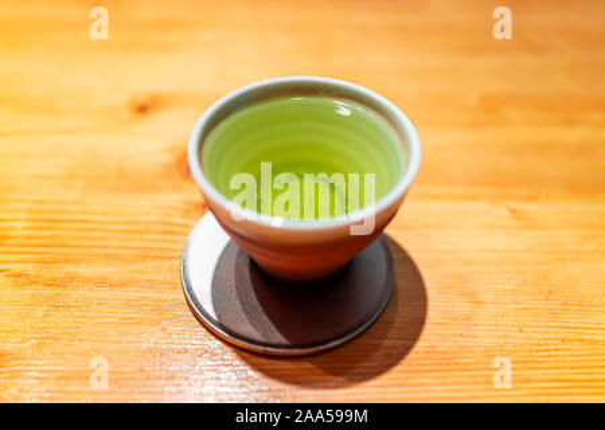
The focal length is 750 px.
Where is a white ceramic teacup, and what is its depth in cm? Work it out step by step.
Position in the image: (304, 235)
Edges: (264, 268), (358, 85)
Size in the image = √((358 − 264)² + (268 − 85)²) = 206 px
True size ≈ 8.1 cm
Distance = focal length × true size ÷ size in the image = 750 × 8.1 ÷ 206 = 29.5 cm
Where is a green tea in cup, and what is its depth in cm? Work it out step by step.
Position in the image: (303, 156)
Edges: (200, 156), (402, 156)
Size in the image = 402 − 200 = 202 px
True size ≈ 9.1 cm
Distance = focal length × true size ÷ size in the image = 750 × 9.1 ÷ 202 = 33.8 cm
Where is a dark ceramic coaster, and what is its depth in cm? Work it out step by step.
Position in the image: (280, 301)
Edges: (183, 285), (382, 307)
Size in the image = √((382 − 183)² + (307 − 285)²) = 200 px
True size ≈ 8.9 cm
Distance = focal length × true size ÷ size in the image = 750 × 8.9 ÷ 200 = 33.4 cm
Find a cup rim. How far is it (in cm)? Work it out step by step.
Position in the image: (308, 223)
Edges: (187, 156), (418, 153)
Size in the image = √((418 − 187)² + (156 − 153)²) = 231 px
True size ≈ 9.3 cm
Distance = focal length × true size ÷ size in the image = 750 × 9.3 ÷ 231 = 30.2 cm
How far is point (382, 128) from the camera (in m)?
0.326
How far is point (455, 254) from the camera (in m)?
0.368
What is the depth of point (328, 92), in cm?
33.7
